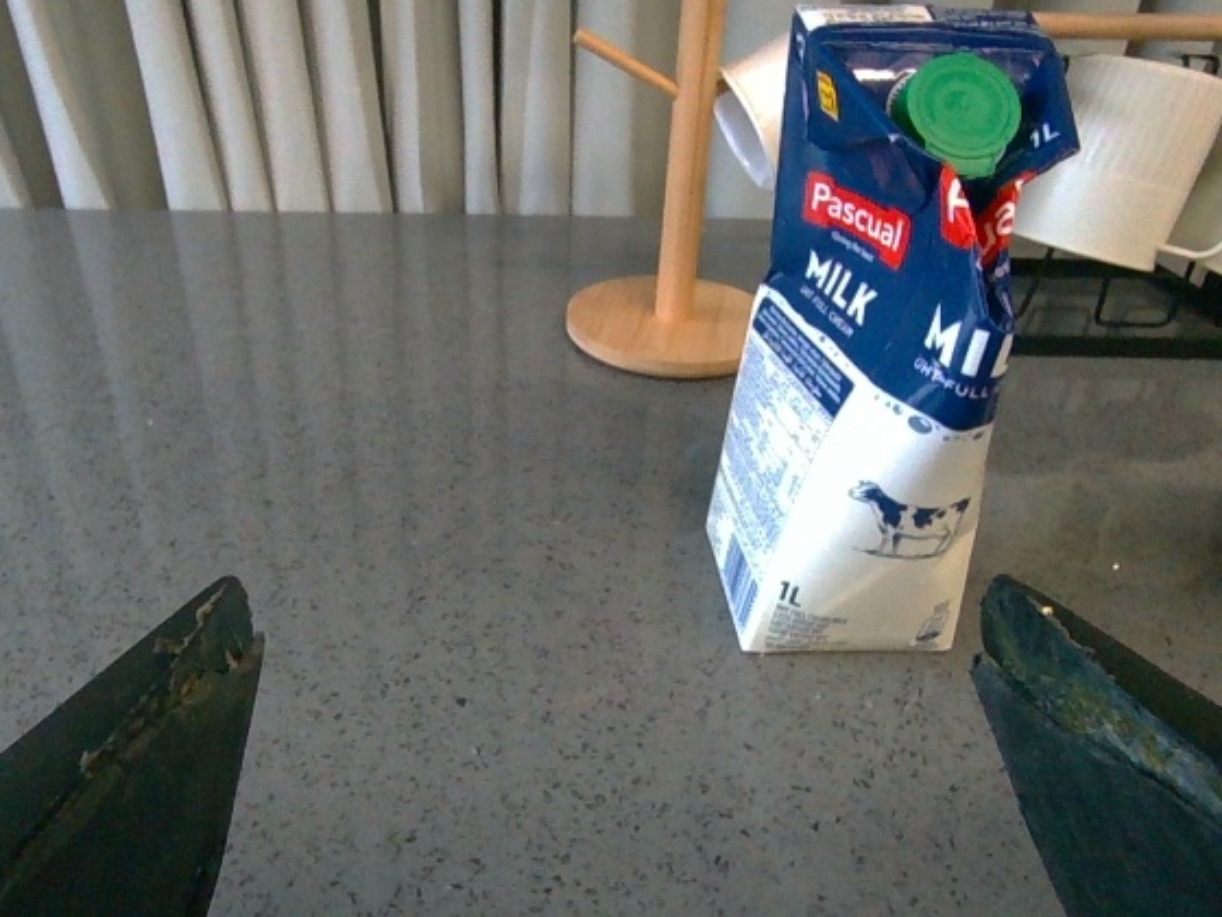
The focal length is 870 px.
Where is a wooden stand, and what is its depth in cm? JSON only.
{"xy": [671, 326], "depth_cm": 50.6}
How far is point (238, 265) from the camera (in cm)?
61.9
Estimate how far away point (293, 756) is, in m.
0.26
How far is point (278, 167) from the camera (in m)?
0.70
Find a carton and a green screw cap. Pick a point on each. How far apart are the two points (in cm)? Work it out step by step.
Carton: pixel (880, 337), depth ~ 24.3 cm
Green screw cap: pixel (956, 103), depth ~ 22.3 cm
Offset in the image plane ~ 6.0 cm
Depth offset = 24.3 - 22.3 = 2.0 cm
Total distance = sqrt(offset in the image plane**2 + depth offset**2) = sqrt(6.0**2 + 2.0**2) = 6.3 cm
